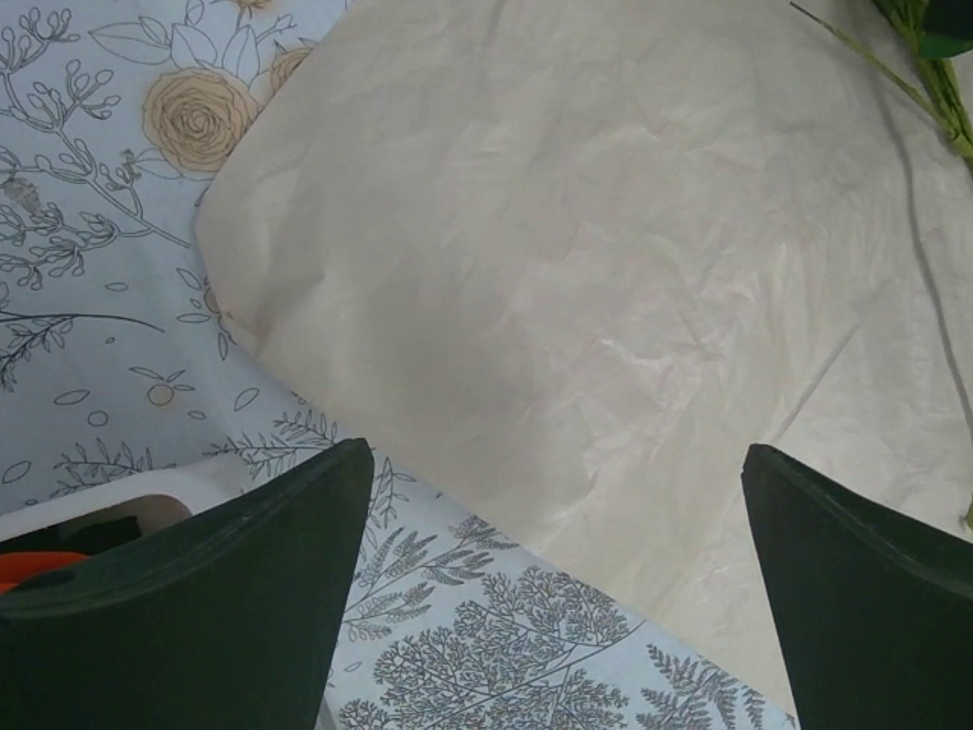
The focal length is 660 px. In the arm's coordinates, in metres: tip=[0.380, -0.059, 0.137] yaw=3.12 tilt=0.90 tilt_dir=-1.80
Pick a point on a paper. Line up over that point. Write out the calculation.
Paper: pixel (573, 213)
Spot straight below the gripper: (491, 421)
Error right in the image ≈ 0.036 m
Error up in the image ≈ 0.086 m
Image right, in the arm's axes = (cos(yaw), sin(yaw)) = (cos(3.12), sin(3.12)) = (-1.000, 0.022)
Image up, in the arm's axes = (-sin(yaw), cos(yaw)) = (-0.022, -1.000)
Move = error right * image right + error up * image up = 0.036 * (-1.000, 0.022) + 0.086 * (-0.022, -1.000) = (-0.038, -0.085) m
Target = tip + move = (0.380, -0.059) + (-0.038, -0.085) = (0.342, -0.144) m
Length of the move = sqrt((-0.038)^2 + (-0.085)^2) = 0.093 m
Lined up before the move (within 0.02 m)? 0.093 >= 0.02, so no
